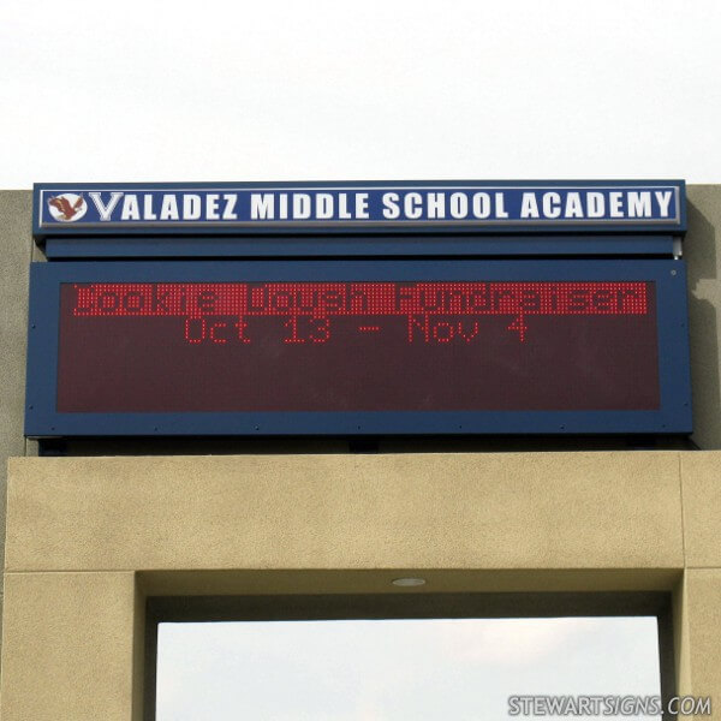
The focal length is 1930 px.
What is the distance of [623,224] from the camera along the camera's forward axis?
1473 cm

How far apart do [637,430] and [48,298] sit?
14.8 ft

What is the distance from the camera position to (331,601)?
15273 mm

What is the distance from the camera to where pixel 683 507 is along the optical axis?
14.0 metres

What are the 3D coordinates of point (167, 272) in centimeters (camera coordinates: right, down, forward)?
(-145, -67, 1455)

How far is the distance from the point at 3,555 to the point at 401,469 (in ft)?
9.89

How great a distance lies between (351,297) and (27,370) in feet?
8.13

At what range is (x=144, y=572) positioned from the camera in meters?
14.0

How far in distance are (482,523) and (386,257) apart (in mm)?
2207

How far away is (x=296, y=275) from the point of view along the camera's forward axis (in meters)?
14.5

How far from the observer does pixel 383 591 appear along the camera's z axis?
49.0 feet

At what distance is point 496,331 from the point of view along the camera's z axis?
1436cm

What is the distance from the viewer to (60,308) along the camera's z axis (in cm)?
1446

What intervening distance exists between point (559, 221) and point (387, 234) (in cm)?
132

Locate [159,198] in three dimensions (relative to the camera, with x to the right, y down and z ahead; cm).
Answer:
(-155, -124, 1484)

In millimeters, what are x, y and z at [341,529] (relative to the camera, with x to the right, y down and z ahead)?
(-135, 1224, 13992)

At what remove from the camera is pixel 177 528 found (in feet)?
45.9

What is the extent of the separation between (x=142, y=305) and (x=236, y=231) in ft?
3.10
